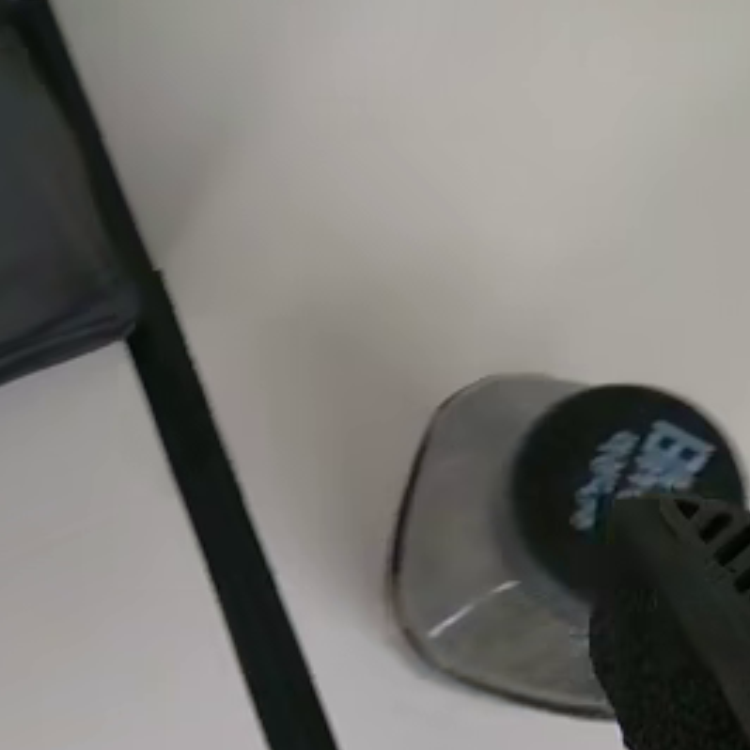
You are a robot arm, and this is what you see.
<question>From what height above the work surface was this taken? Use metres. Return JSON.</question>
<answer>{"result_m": 0.339}</answer>
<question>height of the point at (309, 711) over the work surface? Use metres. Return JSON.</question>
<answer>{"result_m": 0.000}</answer>
